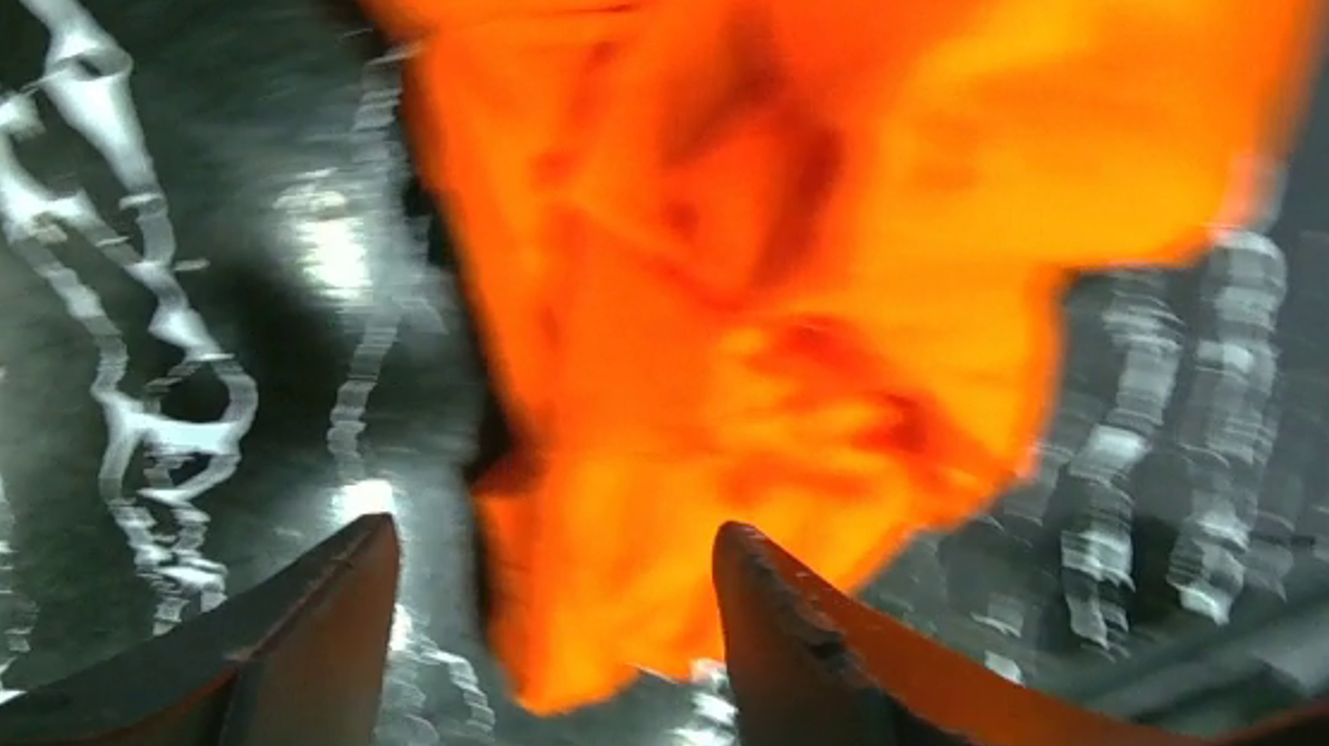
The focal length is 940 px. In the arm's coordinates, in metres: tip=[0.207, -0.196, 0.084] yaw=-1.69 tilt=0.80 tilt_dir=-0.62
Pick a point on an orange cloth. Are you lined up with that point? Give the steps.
Orange cloth: pixel (785, 123)
Going straight down, the gripper lands at: (426, 467)
Error right in the image ~ 0.061 m
Error up in the image ~ 0.073 m
Image right, in the arm's axes = (cos(yaw), sin(yaw)) = (cos(-1.69), sin(-1.69)) = (-0.119, -0.993)
Image up, in the arm's axes = (-sin(yaw), cos(yaw)) = (0.993, -0.119)
Move = error right * image right + error up * image up = 0.061 * (-0.119, -0.993) + 0.073 * (0.993, -0.119) = (0.065, -0.069) m
Target = tip + move = (0.207, -0.196) + (0.065, -0.069) = (0.272, -0.265) m
Distance to move = sqrt(0.065**2 + (-0.069)**2) = 0.095 m
Lined up (within 0.02 m)? 0.095 >= 0.02, so no
